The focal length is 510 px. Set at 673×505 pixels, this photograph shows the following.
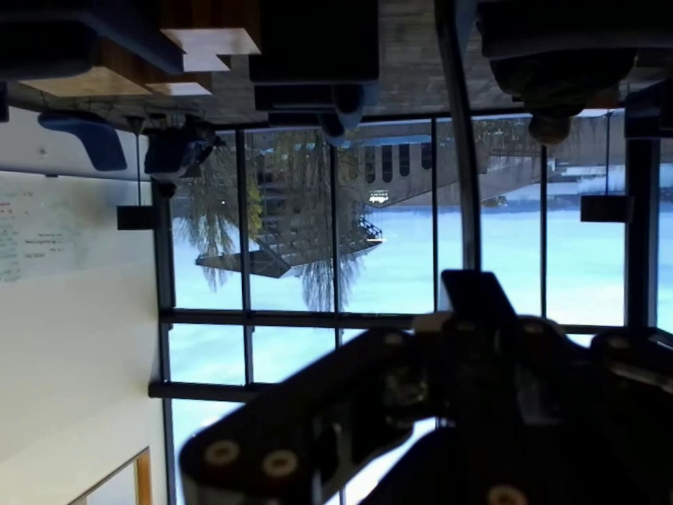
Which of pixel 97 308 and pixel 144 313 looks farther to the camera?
pixel 144 313

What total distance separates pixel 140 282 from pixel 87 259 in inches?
37.40

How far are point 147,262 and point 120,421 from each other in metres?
1.99

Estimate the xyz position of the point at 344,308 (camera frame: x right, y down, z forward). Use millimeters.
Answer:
(116, 755, 6881)

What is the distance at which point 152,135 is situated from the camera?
654.0 centimetres

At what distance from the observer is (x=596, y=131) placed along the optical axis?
6.12 meters

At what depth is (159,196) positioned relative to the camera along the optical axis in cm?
699.4

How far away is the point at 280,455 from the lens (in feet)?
0.29

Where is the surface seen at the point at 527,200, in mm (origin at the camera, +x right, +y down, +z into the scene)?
(2432, -656, 6363)

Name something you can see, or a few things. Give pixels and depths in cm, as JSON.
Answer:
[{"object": "broad whiteboard", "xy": [53, 262], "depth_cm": 557.3}]

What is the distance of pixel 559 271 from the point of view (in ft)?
20.63

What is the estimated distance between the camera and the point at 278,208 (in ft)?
22.97

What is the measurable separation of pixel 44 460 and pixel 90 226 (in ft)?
8.10

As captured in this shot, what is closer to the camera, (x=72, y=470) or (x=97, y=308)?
(x=72, y=470)

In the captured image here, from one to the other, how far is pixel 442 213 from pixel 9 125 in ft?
15.48

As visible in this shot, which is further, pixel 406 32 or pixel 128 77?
pixel 406 32

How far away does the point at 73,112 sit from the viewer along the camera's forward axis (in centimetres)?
505.2

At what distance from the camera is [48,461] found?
5.37 m
